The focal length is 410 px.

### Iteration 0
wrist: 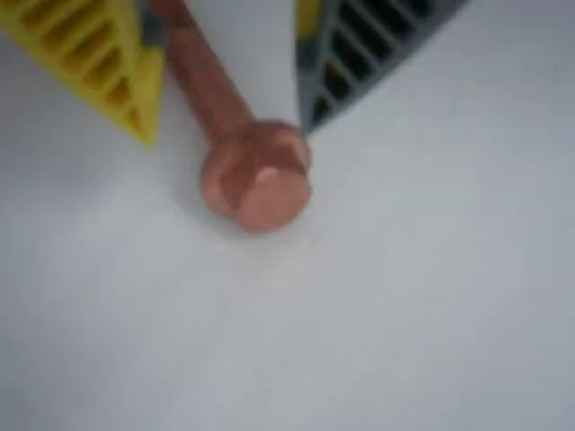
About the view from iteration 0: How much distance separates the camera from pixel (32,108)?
0.142 meters.
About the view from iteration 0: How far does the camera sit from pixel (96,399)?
0.210 meters.

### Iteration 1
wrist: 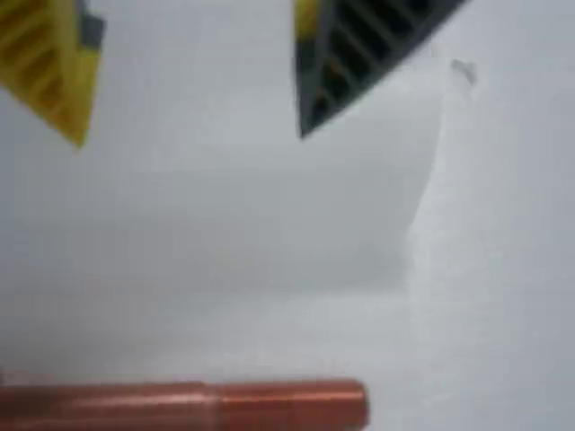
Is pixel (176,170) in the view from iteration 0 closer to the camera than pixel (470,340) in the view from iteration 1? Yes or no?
Yes.

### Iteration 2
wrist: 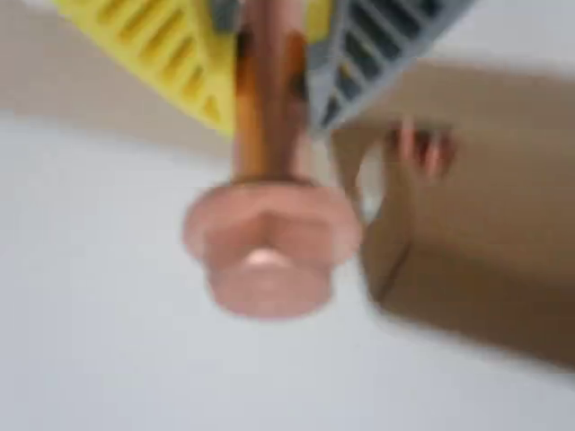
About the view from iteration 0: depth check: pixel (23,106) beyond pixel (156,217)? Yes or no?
No.

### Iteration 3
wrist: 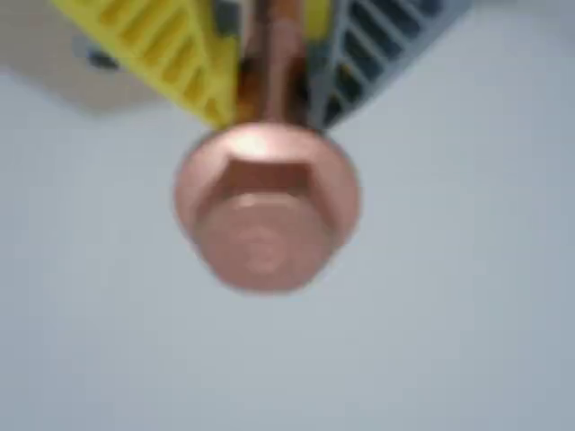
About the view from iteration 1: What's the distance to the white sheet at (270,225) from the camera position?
0.172 meters.
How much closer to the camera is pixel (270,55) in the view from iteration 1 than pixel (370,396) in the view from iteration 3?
0.247 meters.
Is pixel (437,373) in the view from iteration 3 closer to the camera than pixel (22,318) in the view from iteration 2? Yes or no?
Yes.
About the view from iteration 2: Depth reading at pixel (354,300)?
0.423 meters.
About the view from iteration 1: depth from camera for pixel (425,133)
0.157 meters.
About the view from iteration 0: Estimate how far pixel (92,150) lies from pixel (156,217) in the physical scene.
0.034 meters.
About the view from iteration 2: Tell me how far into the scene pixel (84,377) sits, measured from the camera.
0.471 meters.
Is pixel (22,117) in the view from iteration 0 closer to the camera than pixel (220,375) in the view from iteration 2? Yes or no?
Yes.
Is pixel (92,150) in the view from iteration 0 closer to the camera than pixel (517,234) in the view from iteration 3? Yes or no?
Yes.
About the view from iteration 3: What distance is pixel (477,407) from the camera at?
0.397 meters.
